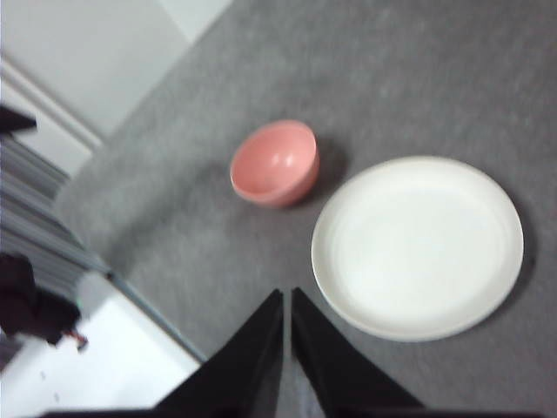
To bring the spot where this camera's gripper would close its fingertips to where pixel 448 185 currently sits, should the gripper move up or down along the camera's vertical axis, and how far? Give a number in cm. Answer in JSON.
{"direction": "up", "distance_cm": 5.4}

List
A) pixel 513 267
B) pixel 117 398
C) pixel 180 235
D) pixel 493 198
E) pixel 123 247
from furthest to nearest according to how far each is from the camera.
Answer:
1. pixel 123 247
2. pixel 180 235
3. pixel 117 398
4. pixel 493 198
5. pixel 513 267

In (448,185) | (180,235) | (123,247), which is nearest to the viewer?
(448,185)

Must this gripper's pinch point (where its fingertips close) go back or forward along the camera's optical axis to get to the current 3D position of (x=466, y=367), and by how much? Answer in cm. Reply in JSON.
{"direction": "forward", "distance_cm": 21.4}

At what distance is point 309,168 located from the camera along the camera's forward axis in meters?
0.457

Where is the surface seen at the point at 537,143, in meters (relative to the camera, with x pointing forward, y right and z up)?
(0.414, 0.264, 0.068)

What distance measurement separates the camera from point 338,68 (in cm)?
61.6

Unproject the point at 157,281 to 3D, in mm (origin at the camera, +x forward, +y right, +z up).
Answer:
(544, -176, -102)

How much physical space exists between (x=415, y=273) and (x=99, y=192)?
585mm

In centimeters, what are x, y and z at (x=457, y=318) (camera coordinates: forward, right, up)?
(35.0, 15.3, -9.8)

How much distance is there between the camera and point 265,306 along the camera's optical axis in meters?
0.108

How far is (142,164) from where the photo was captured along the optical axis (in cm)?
71.3

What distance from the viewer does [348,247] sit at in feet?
1.433

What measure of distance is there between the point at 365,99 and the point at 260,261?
271mm

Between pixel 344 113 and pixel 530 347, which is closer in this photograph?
pixel 530 347

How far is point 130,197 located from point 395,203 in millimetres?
454

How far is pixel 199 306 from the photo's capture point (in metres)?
0.491

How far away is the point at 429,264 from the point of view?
393 millimetres

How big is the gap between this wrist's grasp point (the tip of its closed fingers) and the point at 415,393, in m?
0.280

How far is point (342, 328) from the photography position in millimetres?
401

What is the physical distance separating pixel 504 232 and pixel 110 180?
645 mm

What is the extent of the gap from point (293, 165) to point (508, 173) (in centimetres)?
25.4

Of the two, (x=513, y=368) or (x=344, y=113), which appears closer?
(x=513, y=368)

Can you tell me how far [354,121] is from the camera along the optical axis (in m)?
0.541

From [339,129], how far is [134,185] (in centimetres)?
37.6

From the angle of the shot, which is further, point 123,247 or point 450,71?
point 123,247

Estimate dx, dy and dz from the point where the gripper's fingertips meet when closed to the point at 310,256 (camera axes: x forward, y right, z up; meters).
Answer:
(0.336, 0.028, -0.027)
